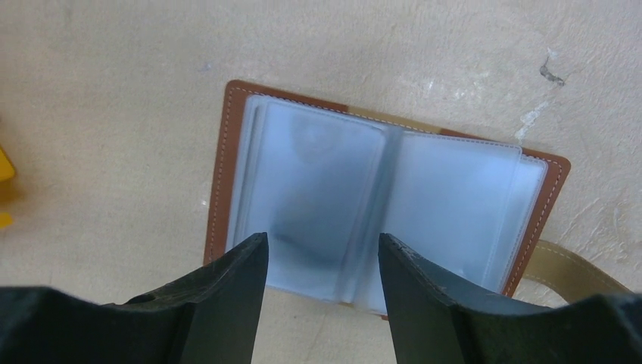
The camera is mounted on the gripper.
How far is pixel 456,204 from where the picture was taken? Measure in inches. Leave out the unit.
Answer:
5.9
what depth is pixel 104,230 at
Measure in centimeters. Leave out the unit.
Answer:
18.7
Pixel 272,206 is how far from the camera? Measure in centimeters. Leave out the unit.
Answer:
16.2
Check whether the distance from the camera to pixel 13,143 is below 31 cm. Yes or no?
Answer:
Yes.
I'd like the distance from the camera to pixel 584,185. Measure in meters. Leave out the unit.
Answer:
0.152
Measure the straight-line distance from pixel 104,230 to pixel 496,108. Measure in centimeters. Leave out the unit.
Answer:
21.6
